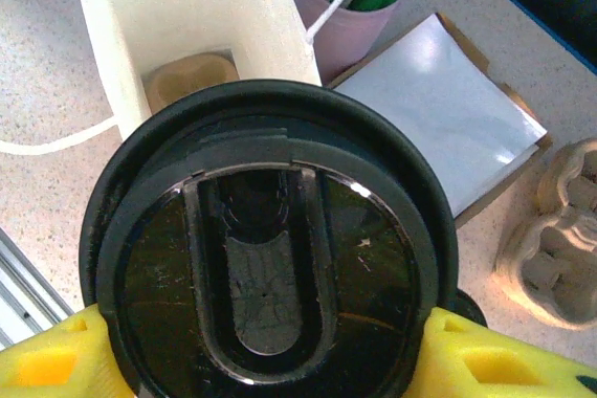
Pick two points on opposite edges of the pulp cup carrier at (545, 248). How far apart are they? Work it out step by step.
True span ≈ 17.0 cm
Edge pixels: (545, 171), (545, 322)
Span in the image = 322 − 171 = 151 px
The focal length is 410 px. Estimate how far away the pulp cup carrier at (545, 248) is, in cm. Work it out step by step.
Distance from the camera = focal length × true span ÷ span in the image = 410 × 17.0 ÷ 151 = 46.2 cm
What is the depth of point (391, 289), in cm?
8.2
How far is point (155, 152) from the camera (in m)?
0.092
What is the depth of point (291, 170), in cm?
7.7
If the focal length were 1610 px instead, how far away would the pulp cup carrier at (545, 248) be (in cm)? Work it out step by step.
Distance from the camera = focal length × true span ÷ span in the image = 1610 × 17.0 ÷ 151 = 181.3 cm
